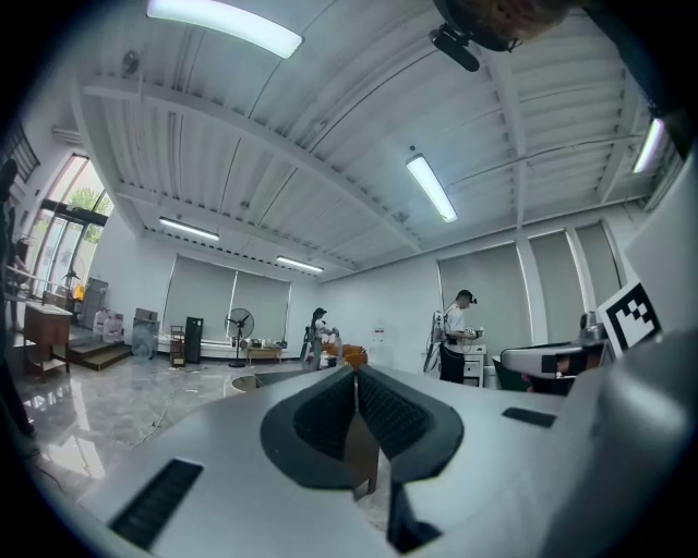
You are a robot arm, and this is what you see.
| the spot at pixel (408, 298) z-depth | 3.36 metres |
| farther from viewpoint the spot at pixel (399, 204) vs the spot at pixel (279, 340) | the spot at pixel (279, 340) |
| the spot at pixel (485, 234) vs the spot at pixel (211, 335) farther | the spot at pixel (211, 335) |
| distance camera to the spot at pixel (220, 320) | 3.50 metres |
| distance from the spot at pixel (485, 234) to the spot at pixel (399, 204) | 1.82 metres |
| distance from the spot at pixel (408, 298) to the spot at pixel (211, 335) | 4.78 metres |
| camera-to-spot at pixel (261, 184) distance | 1.82 metres |
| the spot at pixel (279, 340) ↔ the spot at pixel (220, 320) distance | 1.74 metres |
